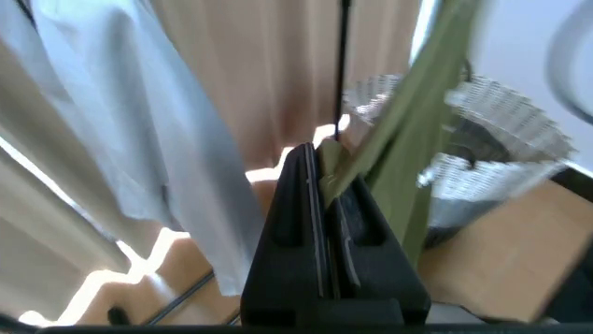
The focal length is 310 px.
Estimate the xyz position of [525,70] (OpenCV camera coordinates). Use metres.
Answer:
(0.821, -0.345, 1.079)

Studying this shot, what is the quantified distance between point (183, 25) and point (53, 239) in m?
0.533

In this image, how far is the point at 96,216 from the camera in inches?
27.03

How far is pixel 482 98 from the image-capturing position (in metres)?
0.836

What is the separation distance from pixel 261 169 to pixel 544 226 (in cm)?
96.7

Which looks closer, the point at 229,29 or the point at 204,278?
the point at 229,29

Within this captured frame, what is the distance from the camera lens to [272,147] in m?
0.963

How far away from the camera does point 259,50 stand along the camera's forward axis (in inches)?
28.15

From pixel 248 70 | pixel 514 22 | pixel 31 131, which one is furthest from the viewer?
pixel 514 22

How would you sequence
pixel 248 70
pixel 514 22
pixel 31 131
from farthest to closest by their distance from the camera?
pixel 514 22 → pixel 248 70 → pixel 31 131

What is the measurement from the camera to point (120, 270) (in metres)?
0.842

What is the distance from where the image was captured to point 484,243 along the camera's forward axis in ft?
3.211

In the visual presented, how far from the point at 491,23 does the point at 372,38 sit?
505mm

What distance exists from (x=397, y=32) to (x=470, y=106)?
0.363m

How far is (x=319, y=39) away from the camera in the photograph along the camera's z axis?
31.97 inches

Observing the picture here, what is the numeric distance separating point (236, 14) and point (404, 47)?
2.426 feet

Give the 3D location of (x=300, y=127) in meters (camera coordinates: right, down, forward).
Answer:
(0.013, -0.129, 0.998)

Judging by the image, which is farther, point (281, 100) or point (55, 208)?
point (281, 100)

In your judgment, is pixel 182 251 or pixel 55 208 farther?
pixel 182 251

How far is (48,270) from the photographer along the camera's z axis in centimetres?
70.1

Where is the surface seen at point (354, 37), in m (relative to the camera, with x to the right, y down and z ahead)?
(0.173, -0.383, 0.898)

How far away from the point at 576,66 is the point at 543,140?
0.380 m

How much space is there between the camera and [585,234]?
99.1cm
